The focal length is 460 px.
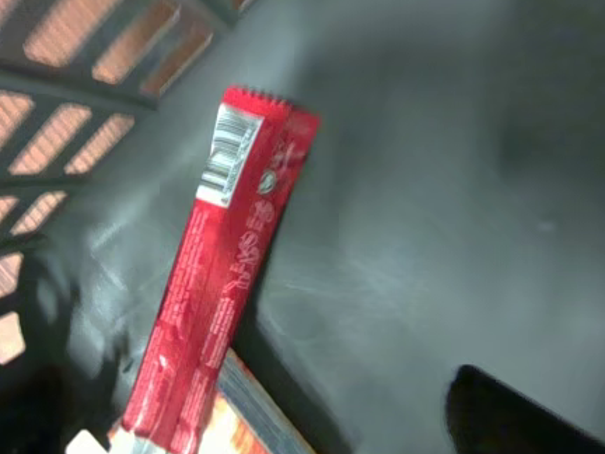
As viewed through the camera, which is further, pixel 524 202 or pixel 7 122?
pixel 524 202

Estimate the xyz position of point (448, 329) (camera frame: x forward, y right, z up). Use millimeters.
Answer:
(167, 51, -36)

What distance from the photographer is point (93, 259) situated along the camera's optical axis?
0.174 m

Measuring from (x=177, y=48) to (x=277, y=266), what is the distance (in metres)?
0.082

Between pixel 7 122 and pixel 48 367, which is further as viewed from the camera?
pixel 48 367

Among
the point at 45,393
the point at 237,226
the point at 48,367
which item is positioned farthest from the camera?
the point at 48,367

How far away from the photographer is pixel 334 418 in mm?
178

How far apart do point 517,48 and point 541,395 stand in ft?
0.386

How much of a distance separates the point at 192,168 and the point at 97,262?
56mm

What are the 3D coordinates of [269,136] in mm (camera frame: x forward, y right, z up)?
(151, -11, 30)

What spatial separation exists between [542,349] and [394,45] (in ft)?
0.376

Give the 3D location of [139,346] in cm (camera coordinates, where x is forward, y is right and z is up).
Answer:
(18.1, -6.7, -4.9)

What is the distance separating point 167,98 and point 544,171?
12.4 centimetres

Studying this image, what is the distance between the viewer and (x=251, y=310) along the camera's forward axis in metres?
0.173

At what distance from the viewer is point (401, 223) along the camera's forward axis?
0.161m

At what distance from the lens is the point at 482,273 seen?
16.2 cm

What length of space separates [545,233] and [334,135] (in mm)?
76

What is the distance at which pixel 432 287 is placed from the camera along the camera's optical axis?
16.5cm

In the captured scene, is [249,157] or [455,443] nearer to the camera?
[455,443]

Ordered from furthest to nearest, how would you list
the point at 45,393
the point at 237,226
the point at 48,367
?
the point at 48,367 → the point at 237,226 → the point at 45,393

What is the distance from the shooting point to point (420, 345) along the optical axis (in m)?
0.169

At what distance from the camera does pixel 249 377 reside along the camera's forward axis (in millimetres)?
174

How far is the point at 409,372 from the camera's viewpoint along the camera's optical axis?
172mm
